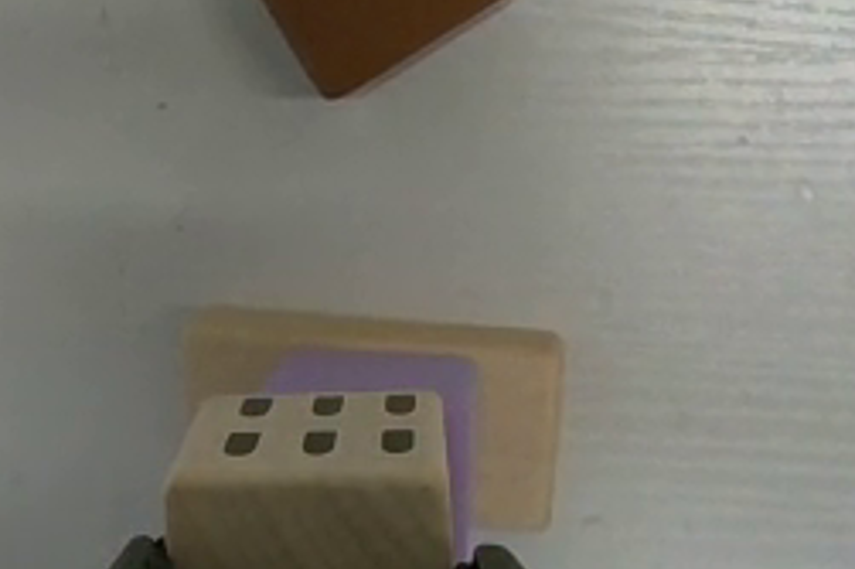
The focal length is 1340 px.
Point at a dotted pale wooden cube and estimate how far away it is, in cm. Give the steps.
Location: (308, 502)
Edge pixels: (172, 557), (451, 557)
Size in the image = 451 - 172 = 279 px
Physical size ~ 2.9 cm
Distance = focal length * physical size / size in the image = 1340 * 2.9 / 279 = 13.9 cm
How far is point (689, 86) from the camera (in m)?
0.201
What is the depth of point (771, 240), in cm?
20.4
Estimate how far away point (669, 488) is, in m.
0.215
